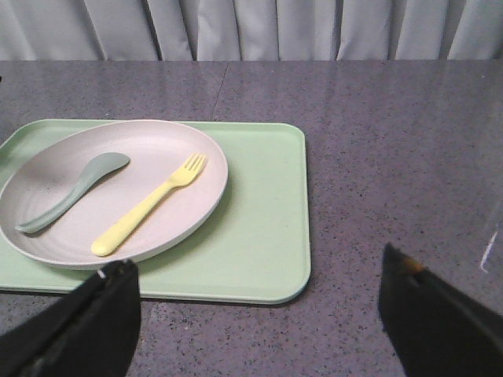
Input: Give the distance from the end effector fingertips to the light-green tray at (248, 255). Report lengths in cm.
Output: 23.7
Input: Relative to the gripper, is the spoon at (104, 164) on the left?
Output: yep
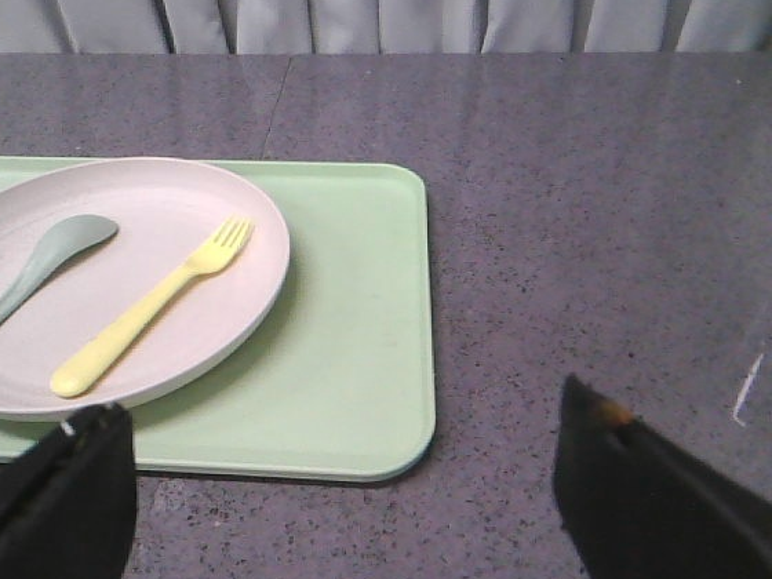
Input: Give the distance from the end effector fingertips to the fork at (80, 371). Report lengths in cm.
Output: 27.7
Input: Relative to the gripper, is the plate at (167, 203) on the left?
Output: yep
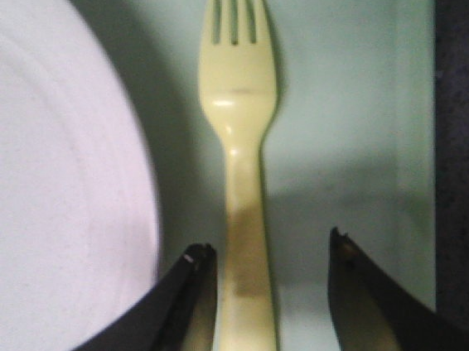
Input: Give the distance from the end effector fingertips to the plate at (79, 215). Report lengths in cm.
Output: 8.4
Input: Relative to the gripper, is the fork at (236, 62) on the left?
Output: yep
